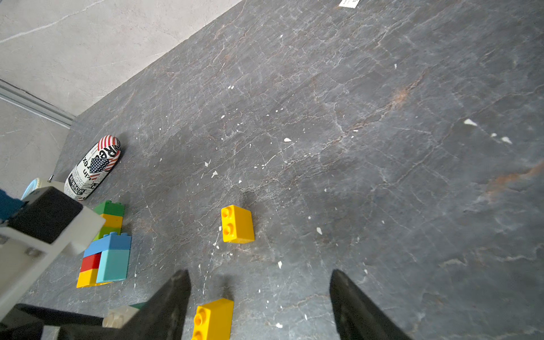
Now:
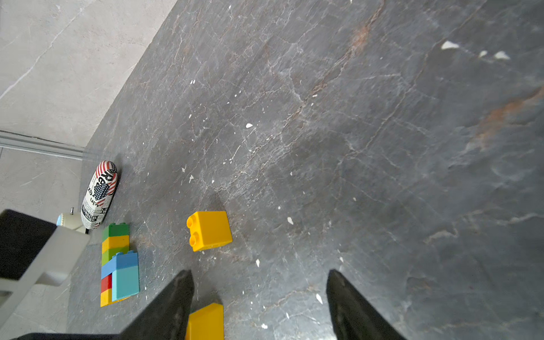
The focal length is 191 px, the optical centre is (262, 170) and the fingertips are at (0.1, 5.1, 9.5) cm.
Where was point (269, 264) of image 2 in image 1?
[292, 267]
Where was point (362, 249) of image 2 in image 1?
[386, 265]
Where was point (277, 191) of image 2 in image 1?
[309, 202]
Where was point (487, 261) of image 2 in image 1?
[488, 287]
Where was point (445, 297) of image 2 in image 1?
[454, 312]
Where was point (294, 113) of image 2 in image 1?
[334, 140]
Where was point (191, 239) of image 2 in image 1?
[224, 230]
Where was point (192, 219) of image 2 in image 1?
[228, 210]
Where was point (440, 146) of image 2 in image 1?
[458, 194]
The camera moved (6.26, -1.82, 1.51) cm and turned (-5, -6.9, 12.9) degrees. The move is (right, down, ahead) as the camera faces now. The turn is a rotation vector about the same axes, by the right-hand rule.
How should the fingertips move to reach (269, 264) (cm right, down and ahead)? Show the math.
Match in image 1: (292, 267)
Lens distortion: small
With the camera's turn undone = (292, 267) rotated by (5, 6.9, -12.9) degrees = (334, 238)
Shift in x = 334 - 269 = 65 px
Pixels from centre = 334 - 262 = 72 px
Depth = (focal length · move right - pixels from centre · move ahead) / shift = (191 · 6.26 - 72 · 1.51) / 65 = (1195.66 - 108.72) / 65 = 1086.94 / 65 = 16.7 cm
Right of the camera ≈ 0.7 cm
Down from the camera ≈ 7.8 cm
From the fingertips = (right, down, depth) - fingertips = (0.7, 7.8, 16.7) - (0.1, 5.1, 9.5) = (0.6, 2.7, 7.2) cm
Would the fingertips close on that exact spot? no
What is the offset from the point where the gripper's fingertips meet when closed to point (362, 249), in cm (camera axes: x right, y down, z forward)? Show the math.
Match in image 1: (386, 265)
Lens distortion: small
With the camera's turn undone = (386, 265) rotated by (5, 6.9, -12.9) degrees = (435, 219)
Shift in x = 435 - 362 = 73 px
Pixels from centre = 435 - 262 = 173 px
Depth = (focal length · move right - pixels from centre · move ahead) / shift = (191 · 6.26 - 173 · 1.51) / 73 = (1195.66 - 261.23) / 73 = 934.43 / 73 = 12.8 cm
Right of the camera ≈ 6.8 cm
Down from the camera ≈ 5.0 cm
From the fingertips = (right, down, depth) - fingertips = (6.8, 5.0, 12.8) - (0.1, 5.1, 9.5) = (6.7, -0.1, 3.3) cm
Would the fingertips close on that exact spot? no
